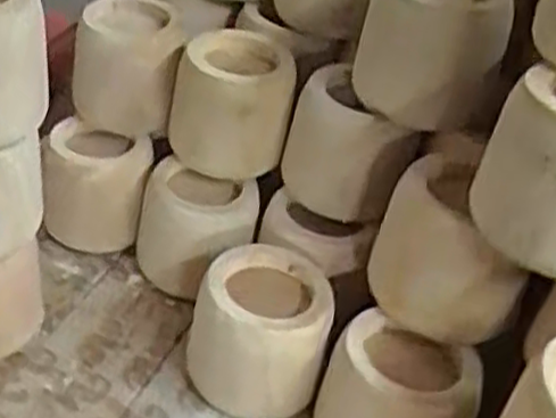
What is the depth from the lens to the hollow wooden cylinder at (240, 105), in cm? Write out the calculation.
Opposite edges: (233, 29), (233, 181)
Physical size across the line of sight ≈ 18.7 cm
Apparent size = 181 − 29 = 152 px
Focal length ≈ 810 px
Depth = focal length × physical size ÷ apparent size = 810 × 18.7 ÷ 152 = 99.7 cm
